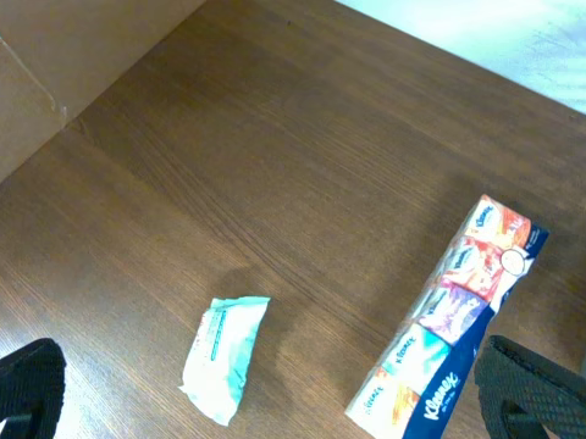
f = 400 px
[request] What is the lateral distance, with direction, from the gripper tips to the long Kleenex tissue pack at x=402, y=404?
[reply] 103 mm right
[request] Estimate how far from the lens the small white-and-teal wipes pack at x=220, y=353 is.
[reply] 388 mm
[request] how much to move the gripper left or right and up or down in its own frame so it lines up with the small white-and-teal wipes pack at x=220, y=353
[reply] 64 mm left, then 215 mm down
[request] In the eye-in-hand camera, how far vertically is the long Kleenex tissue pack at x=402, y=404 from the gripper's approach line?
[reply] 226 mm down
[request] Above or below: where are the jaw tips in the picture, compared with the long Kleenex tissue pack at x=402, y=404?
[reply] above
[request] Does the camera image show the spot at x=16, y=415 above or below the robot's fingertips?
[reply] below
